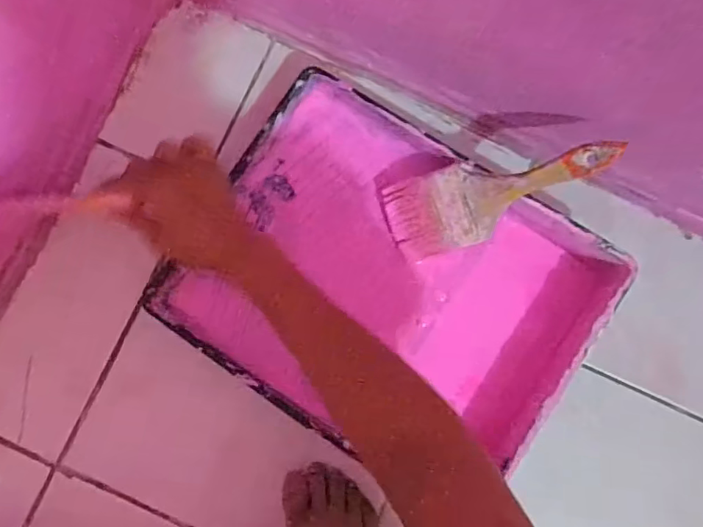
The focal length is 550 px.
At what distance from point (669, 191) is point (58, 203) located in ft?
1.995

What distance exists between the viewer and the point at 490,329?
20.99 inches

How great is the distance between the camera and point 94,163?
0.555 metres

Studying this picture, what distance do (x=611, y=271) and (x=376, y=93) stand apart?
28.7 cm

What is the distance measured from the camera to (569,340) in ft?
1.574

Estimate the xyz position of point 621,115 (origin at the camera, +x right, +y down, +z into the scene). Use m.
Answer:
(0.267, -0.146, 0.547)

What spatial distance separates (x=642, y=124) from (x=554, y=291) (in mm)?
195

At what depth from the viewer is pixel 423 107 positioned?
57.6 centimetres

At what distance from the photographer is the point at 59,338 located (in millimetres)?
541

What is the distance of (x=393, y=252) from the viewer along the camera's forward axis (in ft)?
1.707

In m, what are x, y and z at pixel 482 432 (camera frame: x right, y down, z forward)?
(0.116, 0.149, 0.489)

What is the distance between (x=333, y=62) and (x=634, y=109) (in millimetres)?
304

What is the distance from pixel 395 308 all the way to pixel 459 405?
108mm

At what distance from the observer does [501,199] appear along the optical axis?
0.481 metres

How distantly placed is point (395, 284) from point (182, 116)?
276mm

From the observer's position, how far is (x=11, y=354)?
0.537 m

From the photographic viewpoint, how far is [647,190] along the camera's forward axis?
576 millimetres

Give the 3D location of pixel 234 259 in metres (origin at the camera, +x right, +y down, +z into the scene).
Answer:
(-0.106, -0.004, 0.502)
